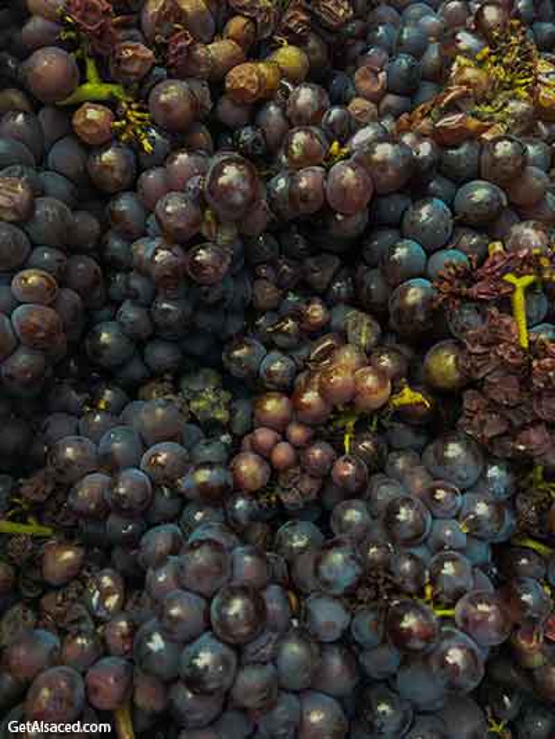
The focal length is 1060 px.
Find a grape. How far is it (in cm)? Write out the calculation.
Position in the image: (56, 696)
Edge pixels: (25, 717), (81, 678)
Size in pixels = sqrt((81 - 25)^2 + (717 - 678)^2) = 68 px
Physical size: about 1.5 cm
Distance from the camera = focal length * physical size / size in pixels = 1060 * 1.5 / 68 = 23.4 cm
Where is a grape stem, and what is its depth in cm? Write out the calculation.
Position in the image: (521, 304)
Edge pixels: (515, 275), (523, 348)
Size in pixels = sqrt((523 - 515)^2 + (348 - 275)^2) = 73 px
Physical size: about 1.8 cm
Distance from the camera = focal length * physical size / size in pixels = 1060 * 1.8 / 73 = 26.1 cm
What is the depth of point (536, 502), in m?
0.261
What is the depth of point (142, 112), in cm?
27.8
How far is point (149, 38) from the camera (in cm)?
27.6
